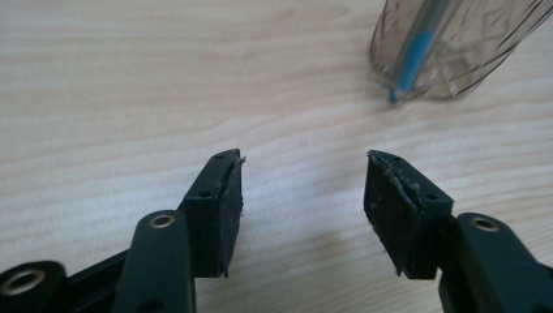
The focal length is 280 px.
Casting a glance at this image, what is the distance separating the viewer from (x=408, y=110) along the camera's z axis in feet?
0.532

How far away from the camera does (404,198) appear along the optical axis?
0.075 meters

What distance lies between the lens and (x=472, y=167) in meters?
0.145

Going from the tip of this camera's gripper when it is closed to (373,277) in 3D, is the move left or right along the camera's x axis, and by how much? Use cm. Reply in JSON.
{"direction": "right", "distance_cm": 2.8}

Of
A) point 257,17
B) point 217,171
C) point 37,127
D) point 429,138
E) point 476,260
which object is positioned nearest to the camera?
point 476,260

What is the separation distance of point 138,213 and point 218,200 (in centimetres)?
5.9

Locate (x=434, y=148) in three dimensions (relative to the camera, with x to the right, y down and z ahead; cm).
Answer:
(8.4, -0.5, 14.9)

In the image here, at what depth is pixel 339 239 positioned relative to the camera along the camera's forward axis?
0.383ft

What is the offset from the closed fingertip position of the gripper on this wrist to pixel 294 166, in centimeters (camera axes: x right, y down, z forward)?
(-0.1, -0.3, 2.0)

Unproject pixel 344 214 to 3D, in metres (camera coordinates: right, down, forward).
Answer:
(0.030, 0.025, 0.123)

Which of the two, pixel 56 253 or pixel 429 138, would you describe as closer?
pixel 56 253

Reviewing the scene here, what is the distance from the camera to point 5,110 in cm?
13.2

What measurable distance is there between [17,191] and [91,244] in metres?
0.040

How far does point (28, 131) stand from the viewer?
128mm

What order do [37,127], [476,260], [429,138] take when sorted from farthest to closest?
[429,138], [37,127], [476,260]

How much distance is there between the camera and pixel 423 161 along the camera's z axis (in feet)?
0.470

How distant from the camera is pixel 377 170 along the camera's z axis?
0.092m

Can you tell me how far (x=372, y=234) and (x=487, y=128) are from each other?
0.337 ft

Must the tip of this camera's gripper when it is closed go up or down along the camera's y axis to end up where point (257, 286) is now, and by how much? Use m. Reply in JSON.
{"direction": "down", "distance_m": 0.040}

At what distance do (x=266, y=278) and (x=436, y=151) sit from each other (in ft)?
0.355

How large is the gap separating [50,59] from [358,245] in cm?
18.4

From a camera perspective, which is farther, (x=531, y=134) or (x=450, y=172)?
(x=531, y=134)

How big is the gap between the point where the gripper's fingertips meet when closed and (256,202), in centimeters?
2.3

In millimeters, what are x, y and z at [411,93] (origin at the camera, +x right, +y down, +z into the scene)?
(78, -37, 164)

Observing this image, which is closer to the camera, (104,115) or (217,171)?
(217,171)

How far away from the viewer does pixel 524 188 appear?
14.1cm
